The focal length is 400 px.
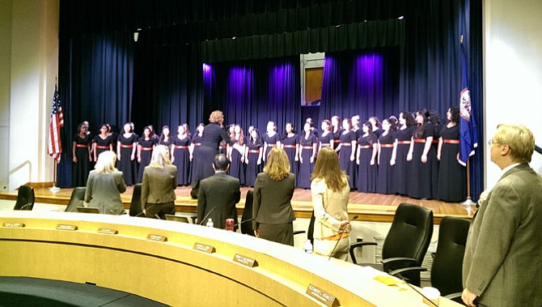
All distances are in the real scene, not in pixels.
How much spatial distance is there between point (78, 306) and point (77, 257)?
495 millimetres

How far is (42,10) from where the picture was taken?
852cm

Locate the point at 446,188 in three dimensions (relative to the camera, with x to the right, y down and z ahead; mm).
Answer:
(2750, 546, 6348)

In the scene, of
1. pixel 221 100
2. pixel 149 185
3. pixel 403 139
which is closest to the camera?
pixel 149 185

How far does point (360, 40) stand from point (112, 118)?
6528 mm

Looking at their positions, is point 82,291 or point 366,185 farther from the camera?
point 366,185

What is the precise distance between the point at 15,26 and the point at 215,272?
9138 millimetres

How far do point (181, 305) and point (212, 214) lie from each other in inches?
76.7

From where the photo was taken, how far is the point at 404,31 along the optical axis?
358 inches

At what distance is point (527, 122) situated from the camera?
16.2 ft

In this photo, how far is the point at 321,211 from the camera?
2904 mm

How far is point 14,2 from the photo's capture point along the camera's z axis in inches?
342

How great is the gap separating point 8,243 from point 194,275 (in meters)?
1.36

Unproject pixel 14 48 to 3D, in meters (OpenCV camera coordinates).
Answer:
(-5.51, -2.26, 8.70)

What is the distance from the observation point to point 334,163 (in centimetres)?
294

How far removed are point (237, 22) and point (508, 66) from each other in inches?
230

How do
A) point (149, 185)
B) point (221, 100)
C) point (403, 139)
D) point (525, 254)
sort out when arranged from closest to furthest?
point (525, 254) → point (149, 185) → point (403, 139) → point (221, 100)

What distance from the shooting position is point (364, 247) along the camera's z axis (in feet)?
14.3

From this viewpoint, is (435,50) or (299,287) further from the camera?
(435,50)

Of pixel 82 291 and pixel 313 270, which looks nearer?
pixel 313 270

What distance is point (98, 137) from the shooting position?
9.39 metres

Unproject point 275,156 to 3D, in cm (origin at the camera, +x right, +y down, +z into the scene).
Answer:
(4, 3, 354)

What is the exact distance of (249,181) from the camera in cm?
988
